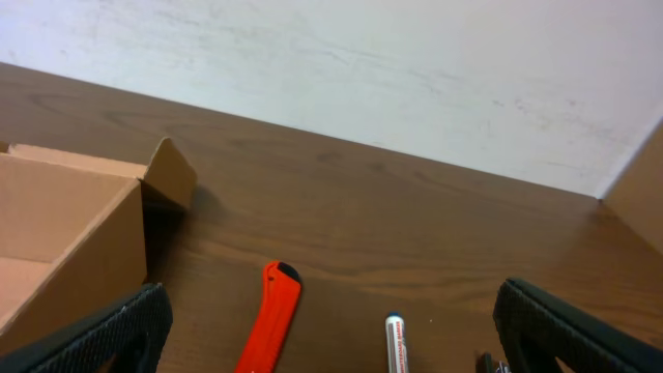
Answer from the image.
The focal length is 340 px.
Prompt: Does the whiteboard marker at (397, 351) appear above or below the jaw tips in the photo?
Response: Below.

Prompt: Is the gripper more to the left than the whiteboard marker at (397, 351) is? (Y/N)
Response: Y.

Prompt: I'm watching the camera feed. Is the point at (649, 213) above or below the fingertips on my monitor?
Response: Above.

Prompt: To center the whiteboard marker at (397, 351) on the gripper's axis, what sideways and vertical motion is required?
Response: Right 54 mm and down 161 mm.

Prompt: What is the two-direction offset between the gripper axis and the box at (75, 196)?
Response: Left 189 mm and down 39 mm.

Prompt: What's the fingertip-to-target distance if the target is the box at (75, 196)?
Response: 242 mm.

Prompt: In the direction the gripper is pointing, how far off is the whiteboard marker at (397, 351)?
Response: 117 mm.

